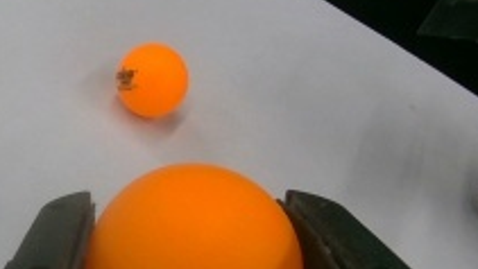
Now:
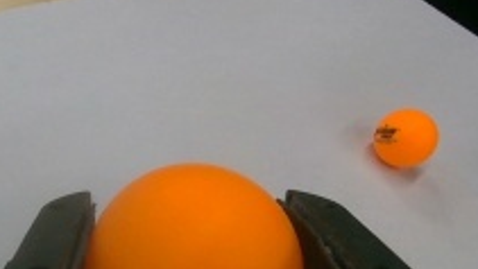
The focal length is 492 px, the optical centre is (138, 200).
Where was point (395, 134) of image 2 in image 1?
[133, 78]
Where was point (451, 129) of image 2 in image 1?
[219, 62]
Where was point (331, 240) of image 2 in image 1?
on the gripper
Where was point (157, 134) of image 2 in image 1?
out of view
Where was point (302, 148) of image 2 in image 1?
[25, 111]
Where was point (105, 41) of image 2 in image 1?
out of view
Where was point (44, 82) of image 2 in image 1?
out of view
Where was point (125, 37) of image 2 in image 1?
out of view
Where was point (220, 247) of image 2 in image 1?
moved
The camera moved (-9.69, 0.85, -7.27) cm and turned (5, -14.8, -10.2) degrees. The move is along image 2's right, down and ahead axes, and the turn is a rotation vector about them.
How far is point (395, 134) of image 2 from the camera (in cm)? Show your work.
In image 1: (133, 78)
Lens distortion: small
Without the rotation = (133, 78) rotated by (-5, 14.8, 10.2) degrees = (280, 132)
Disparity in x = 280 - 395 = -115 px
Pixels from centre = 280 - 138 = 142 px
Depth = (focal length · move right - pixels from centre · move ahead) / disparity = (492 · (-9.69) - 142 · (-7.27)) / (-115) = (-4767.48 - (-1032.34)) / (-115) = -3735.14 / (-115) = 32.5 cm
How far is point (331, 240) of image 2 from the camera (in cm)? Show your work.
In image 1: it moves with the camera, so can't triangulate
Depth ≈ 7.0 cm
